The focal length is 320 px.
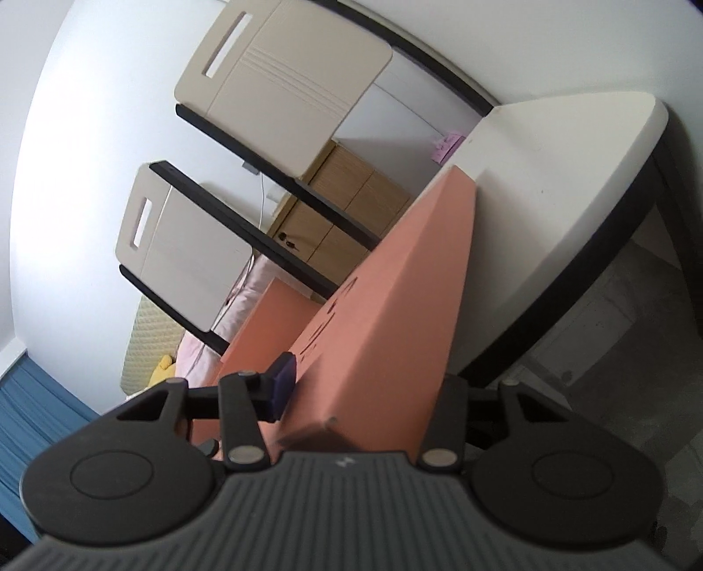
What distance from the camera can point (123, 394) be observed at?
7.097 ft

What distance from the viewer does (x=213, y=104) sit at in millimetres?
506

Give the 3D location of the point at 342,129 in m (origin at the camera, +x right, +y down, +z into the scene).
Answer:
(0.000, -0.662, 1.297)

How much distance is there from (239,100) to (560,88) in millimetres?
500

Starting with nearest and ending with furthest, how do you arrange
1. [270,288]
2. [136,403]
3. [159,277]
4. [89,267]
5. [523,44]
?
[136,403] → [523,44] → [270,288] → [159,277] → [89,267]

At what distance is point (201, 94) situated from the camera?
0.501 meters

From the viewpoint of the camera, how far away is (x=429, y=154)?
131.3 centimetres

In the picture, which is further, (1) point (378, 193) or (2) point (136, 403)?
(1) point (378, 193)

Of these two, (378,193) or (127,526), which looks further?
(378,193)

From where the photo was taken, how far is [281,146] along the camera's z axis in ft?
1.722

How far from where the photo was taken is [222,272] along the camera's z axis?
66.3cm

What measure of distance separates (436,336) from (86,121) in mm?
2090

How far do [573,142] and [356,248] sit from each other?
88.4 centimetres

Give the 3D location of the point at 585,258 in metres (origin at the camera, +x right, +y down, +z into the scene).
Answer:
(0.158, -0.017, 0.170)

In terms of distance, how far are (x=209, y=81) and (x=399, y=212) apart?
69.8 cm

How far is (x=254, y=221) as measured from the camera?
1.474 meters

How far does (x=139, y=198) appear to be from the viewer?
0.620m

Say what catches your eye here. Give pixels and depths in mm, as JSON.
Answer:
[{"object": "orange binder board", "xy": [396, 308], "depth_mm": 115}]
